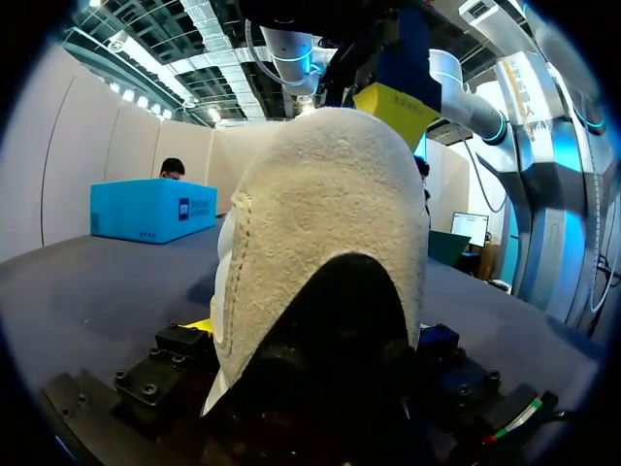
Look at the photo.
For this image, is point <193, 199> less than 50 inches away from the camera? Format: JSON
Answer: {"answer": true}
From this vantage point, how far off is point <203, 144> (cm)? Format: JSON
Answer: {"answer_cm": 231.4}
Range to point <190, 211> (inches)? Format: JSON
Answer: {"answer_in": 19.3}
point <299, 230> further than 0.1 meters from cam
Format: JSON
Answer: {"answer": false}
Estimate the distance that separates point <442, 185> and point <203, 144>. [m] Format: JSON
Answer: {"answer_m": 3.170}
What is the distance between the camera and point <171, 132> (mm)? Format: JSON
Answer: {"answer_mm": 1888}
